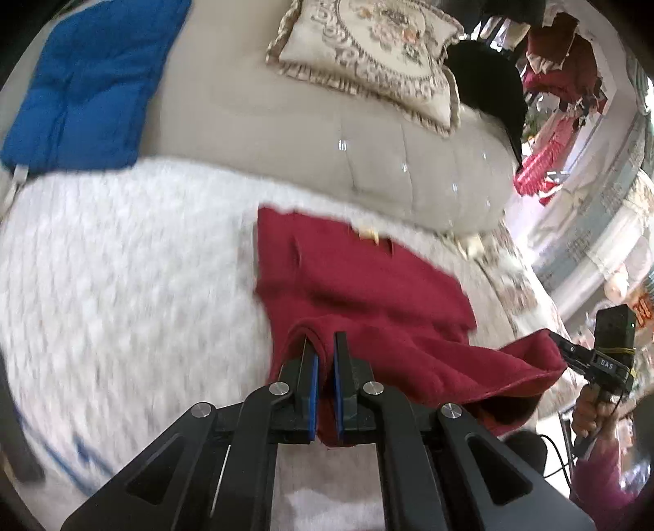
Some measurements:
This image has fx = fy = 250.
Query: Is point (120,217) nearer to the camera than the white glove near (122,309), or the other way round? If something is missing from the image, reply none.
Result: none
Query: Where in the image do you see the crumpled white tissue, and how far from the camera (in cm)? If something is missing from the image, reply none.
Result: none
Query: Point to a dark red garment, then give the depth in cm. If something is missing from the image, reply none.
Result: (360,281), 35 cm
